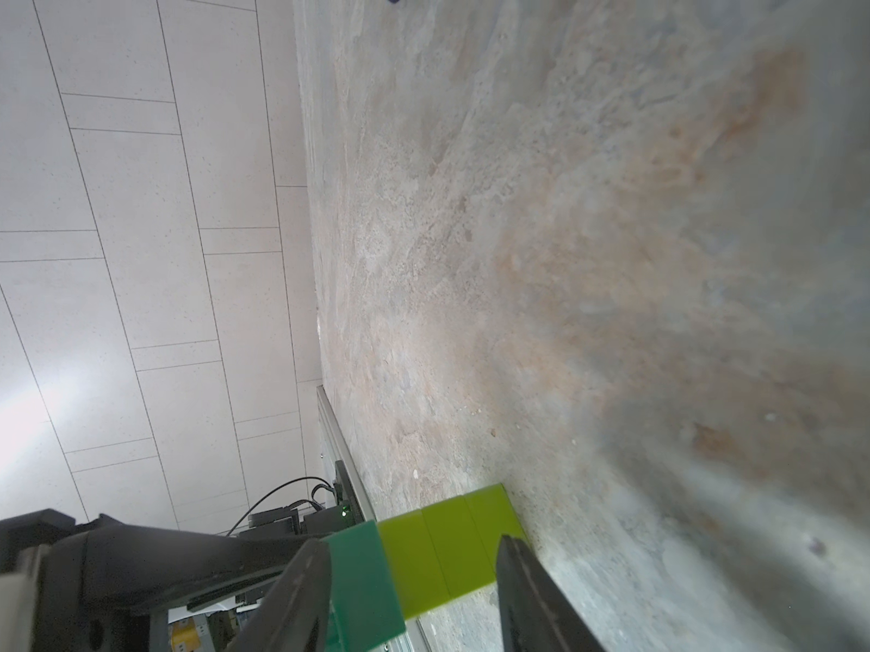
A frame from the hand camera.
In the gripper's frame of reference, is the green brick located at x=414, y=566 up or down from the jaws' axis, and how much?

Shift 0.04 m down.

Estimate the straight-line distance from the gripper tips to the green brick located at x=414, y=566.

0.05 m in a straight line.

